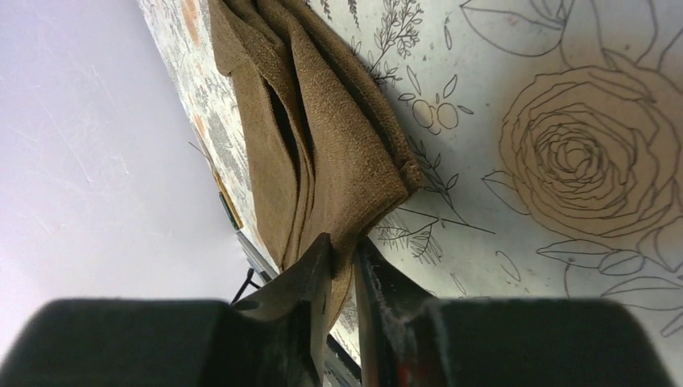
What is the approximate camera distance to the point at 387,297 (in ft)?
0.260

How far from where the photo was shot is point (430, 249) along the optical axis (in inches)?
5.55

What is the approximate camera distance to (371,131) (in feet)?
0.402

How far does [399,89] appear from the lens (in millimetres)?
117

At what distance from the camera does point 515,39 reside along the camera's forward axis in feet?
0.251

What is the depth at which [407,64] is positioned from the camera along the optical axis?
0.355 feet

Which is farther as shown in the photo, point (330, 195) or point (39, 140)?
point (39, 140)

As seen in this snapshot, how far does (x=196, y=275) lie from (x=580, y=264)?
841 millimetres

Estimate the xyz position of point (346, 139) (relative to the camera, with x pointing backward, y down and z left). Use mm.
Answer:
(-125, -21, -1)

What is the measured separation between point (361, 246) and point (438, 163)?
0.129 feet

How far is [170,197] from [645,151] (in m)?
0.804

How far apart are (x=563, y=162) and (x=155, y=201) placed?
792mm

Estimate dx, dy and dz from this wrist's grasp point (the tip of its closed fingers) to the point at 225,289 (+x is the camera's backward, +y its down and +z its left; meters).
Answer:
(-0.699, 0.207, 0.292)

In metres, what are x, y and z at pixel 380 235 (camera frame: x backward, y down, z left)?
(-0.175, 0.019, -0.018)

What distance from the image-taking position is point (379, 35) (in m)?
0.113

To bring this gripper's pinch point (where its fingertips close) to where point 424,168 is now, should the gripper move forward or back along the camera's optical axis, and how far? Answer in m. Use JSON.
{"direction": "back", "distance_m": 0.027}

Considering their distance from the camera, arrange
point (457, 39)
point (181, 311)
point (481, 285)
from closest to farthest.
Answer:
point (181, 311), point (457, 39), point (481, 285)

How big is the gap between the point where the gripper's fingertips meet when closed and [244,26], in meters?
0.108

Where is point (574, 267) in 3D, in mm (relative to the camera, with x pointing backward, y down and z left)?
(-88, 18, -58)

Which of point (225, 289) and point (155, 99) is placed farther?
point (225, 289)

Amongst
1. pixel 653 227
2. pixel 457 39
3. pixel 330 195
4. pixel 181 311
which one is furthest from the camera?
pixel 330 195

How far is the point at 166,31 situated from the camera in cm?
48.0

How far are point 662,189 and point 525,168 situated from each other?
0.028 m

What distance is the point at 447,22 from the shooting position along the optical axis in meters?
0.089

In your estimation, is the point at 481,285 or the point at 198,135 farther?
the point at 198,135

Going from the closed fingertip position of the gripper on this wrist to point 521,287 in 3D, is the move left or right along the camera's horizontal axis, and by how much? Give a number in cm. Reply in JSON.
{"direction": "right", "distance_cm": 5.5}

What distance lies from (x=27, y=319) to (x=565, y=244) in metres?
0.899
